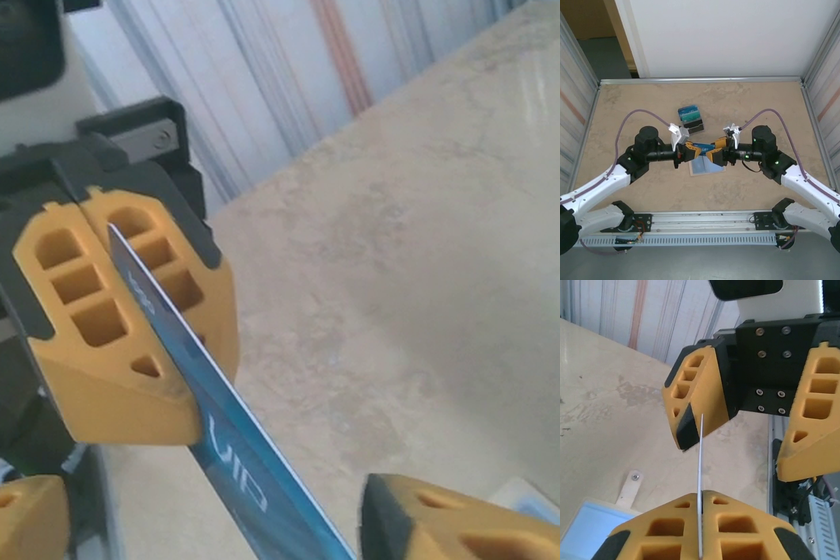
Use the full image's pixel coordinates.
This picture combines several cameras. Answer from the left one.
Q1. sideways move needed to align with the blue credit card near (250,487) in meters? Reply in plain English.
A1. The lateral shift required before the jaws line up with the blue credit card near (250,487) is 0.006 m right.

